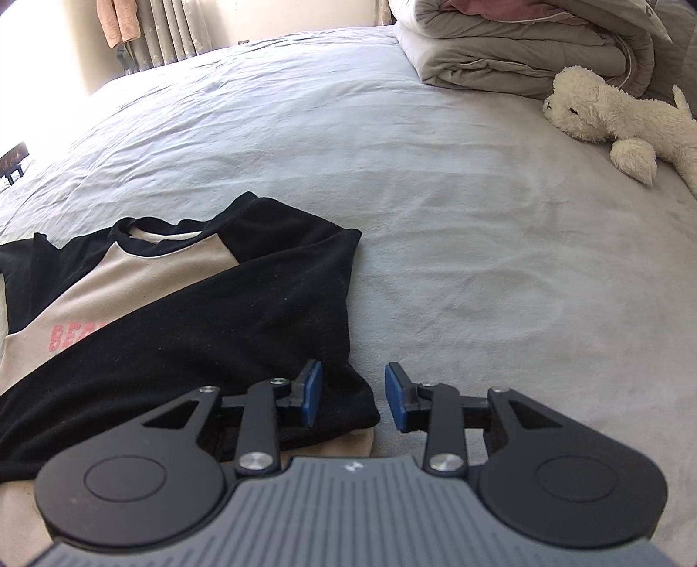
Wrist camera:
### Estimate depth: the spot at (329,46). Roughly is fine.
About 75 centimeters

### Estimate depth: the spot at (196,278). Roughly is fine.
About 23 centimeters

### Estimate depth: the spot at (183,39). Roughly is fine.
About 159 centimeters

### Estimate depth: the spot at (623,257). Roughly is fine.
About 22 centimeters

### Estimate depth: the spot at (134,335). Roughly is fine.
About 20 centimeters

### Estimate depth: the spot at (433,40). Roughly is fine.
About 44 centimeters

